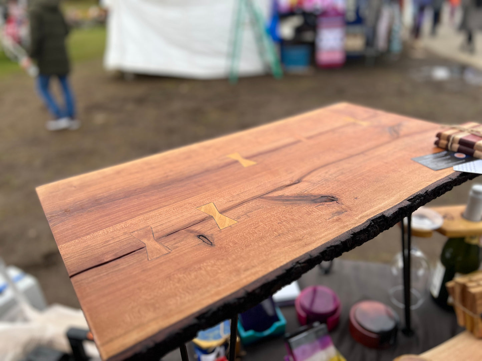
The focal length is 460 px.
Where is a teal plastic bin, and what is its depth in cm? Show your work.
Location: (265, 333)
Edges: (239, 338), (286, 322)
Apparent span = √((286 − 239)² + (338 − 322)²) = 50 px
Physical span ≈ 10.8 cm
Depth = focal length × physical span / apparent span = 460 × 10.8 / 50 = 99.4 cm
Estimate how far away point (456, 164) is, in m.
0.86
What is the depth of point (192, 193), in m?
0.82
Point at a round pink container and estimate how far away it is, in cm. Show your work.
Location: (318, 306)
Edges: (295, 300), (341, 313)
Apparent span = √((341 − 295)² + (313 − 300)²) = 48 px
Physical span ≈ 11.0 cm
Depth = focal length × physical span / apparent span = 460 × 11.0 / 48 = 105.4 cm
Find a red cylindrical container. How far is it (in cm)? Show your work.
Location: (373, 324)
Edges: (351, 307), (395, 340)
Apparent span = √((395 − 351)² + (340 − 307)²) = 55 px
Physical span ≈ 12.2 cm
Depth = focal length × physical span / apparent span = 460 × 12.2 / 55 = 102.0 cm
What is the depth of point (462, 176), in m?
0.84
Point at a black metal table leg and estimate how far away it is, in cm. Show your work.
Location: (407, 273)
Edges: (407, 217), (407, 335)
Apparent span = 335 − 217 = 118 px
Physical span ≈ 25.8 cm
Depth = focal length × physical span / apparent span = 460 × 25.8 / 118 = 100.6 cm
